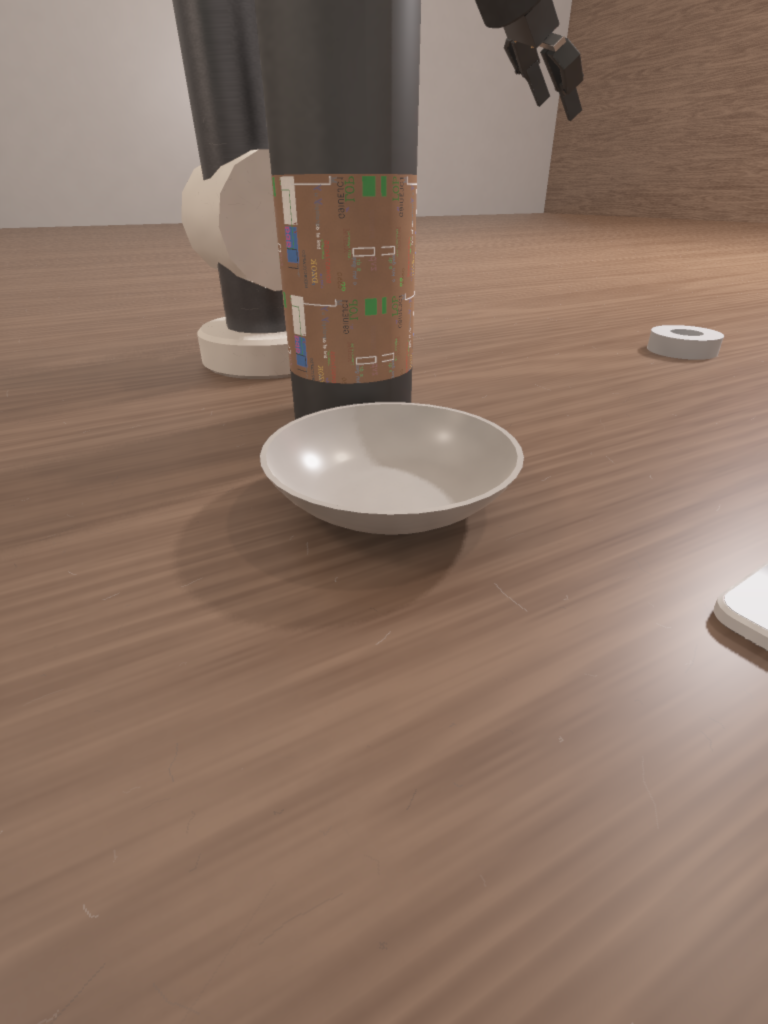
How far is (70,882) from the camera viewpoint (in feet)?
0.435

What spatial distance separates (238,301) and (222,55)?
0.170 meters

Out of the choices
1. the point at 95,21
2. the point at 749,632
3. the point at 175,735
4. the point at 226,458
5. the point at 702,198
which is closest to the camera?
the point at 175,735

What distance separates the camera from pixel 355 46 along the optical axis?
0.259 meters

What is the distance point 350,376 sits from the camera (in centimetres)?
34.2

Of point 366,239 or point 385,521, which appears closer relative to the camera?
point 385,521

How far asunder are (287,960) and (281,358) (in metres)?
0.434

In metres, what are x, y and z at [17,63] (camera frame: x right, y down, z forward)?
(-1.543, -1.889, 2.229)

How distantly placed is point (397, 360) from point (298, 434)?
3.61 inches

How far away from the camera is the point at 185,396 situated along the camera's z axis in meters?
0.444

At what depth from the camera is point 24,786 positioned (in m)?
0.154

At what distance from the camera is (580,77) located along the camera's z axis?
0.523m

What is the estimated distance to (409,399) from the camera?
382 millimetres

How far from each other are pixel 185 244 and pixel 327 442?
1.692m

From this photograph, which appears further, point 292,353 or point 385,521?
point 292,353

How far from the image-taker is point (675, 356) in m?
0.539

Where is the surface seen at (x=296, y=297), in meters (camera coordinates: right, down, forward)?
(-0.054, -0.133, 0.329)
